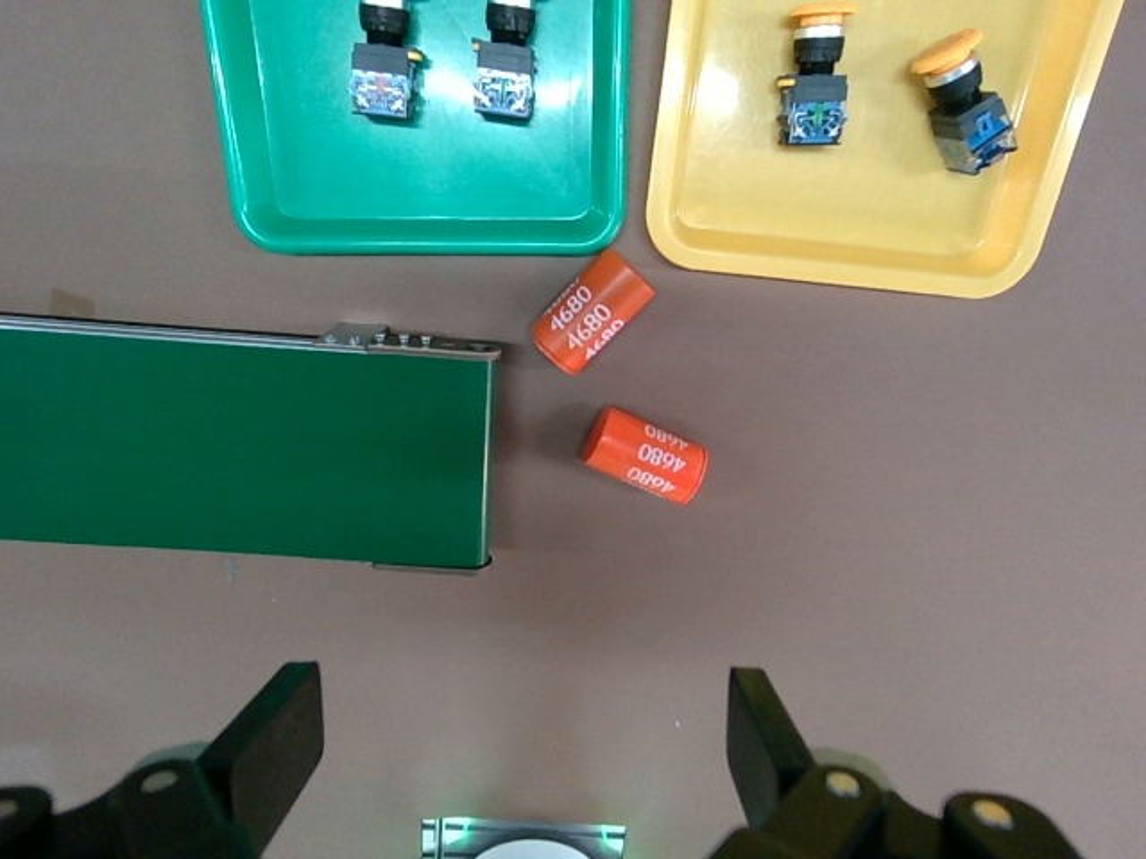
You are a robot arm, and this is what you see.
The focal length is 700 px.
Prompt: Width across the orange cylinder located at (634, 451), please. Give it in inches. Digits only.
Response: 1.8

